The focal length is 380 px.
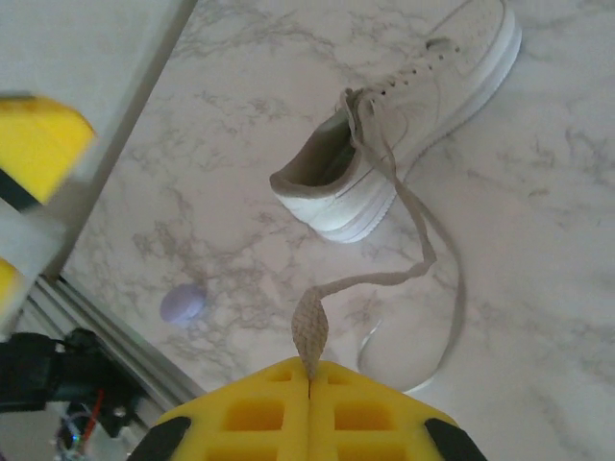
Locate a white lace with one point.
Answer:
(309, 327)

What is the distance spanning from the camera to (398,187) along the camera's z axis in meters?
0.38

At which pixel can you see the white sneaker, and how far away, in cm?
(404,126), 32.7 cm

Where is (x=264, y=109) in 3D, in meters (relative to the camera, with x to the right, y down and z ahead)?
(-0.061, -0.178, 0.538)

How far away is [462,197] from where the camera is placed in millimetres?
351

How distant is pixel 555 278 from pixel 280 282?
0.863 ft

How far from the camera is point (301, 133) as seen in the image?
485 mm

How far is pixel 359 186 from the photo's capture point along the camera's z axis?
32.9cm

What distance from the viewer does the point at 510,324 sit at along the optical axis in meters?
0.30

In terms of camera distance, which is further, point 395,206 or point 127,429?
point 127,429

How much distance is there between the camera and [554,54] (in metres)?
0.35

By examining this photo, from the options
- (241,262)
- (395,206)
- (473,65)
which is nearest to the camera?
(473,65)

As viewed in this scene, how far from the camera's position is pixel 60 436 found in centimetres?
52.6

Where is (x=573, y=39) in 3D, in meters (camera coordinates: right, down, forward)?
(0.244, -0.178, 0.343)

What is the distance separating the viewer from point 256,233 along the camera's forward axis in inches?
18.53

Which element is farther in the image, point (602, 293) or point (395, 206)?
point (395, 206)

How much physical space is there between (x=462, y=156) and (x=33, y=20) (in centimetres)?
71.5

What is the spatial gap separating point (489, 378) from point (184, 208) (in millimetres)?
447

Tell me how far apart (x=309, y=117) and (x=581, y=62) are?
0.935 ft
